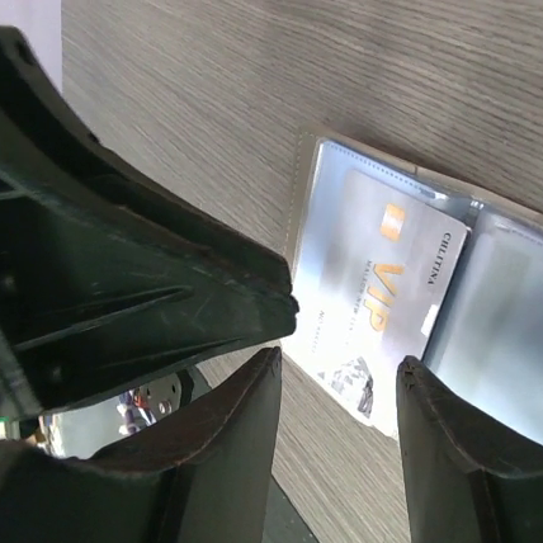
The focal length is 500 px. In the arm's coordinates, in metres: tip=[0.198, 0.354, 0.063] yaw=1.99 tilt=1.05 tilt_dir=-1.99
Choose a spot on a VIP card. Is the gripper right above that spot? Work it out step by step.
VIP card: at (376, 286)
Spot straight below the gripper: (411, 345)
Gap right in the picture: about -0.013 m
Gap up in the picture: about 0.020 m
Picture right, in the arm's axes = (cos(yaw), sin(yaw)) = (cos(1.99), sin(1.99)) = (-0.407, 0.913)
Picture up, in the arm's axes = (-sin(yaw), cos(yaw)) = (-0.913, -0.407)
Move = gap right * picture right + gap up * picture up = -0.013 * (-0.407, 0.913) + 0.020 * (-0.913, -0.407) = (-0.013, -0.020) m
Target = tip + move = (0.198, 0.354) + (-0.013, -0.020) = (0.185, 0.334) m
Length of the move = sqrt((-0.013)^2 + (-0.020)^2) = 0.024 m
Lined up (within 0.02 m)? 0.024 >= 0.02, so no
